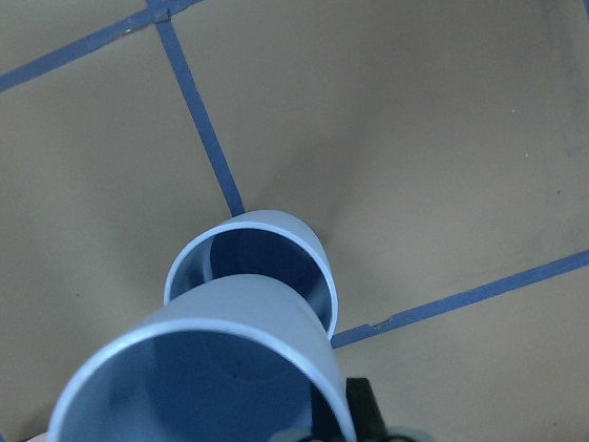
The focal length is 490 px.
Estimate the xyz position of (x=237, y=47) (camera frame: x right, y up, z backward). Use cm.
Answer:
(-3.4, 10.6, -29.9)

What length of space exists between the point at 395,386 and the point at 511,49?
229 millimetres

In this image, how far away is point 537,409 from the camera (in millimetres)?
325

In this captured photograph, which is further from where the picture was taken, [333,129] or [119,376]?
[333,129]

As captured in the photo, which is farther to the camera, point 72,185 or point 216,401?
point 72,185

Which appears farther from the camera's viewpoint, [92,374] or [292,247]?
[292,247]

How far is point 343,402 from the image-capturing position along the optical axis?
0.425 feet

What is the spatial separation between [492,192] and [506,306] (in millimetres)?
76

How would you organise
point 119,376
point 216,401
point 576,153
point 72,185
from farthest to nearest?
point 72,185 > point 576,153 > point 216,401 > point 119,376

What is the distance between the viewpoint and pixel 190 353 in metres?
0.210

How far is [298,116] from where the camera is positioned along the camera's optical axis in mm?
303

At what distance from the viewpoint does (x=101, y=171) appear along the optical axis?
321 millimetres

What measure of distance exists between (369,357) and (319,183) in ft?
0.406

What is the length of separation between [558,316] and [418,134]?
0.496ft

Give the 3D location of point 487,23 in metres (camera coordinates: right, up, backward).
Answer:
(0.113, 0.116, -0.283)

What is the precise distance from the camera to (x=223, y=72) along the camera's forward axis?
302 mm

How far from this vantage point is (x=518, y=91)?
0.946ft

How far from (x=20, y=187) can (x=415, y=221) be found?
0.261 metres

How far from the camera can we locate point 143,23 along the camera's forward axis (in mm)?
301

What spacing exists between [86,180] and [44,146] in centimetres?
3.4

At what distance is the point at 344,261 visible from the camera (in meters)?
0.318

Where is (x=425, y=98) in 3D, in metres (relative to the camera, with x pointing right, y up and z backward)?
(0.080, 0.075, -0.294)

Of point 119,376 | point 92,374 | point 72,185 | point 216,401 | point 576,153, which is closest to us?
point 92,374
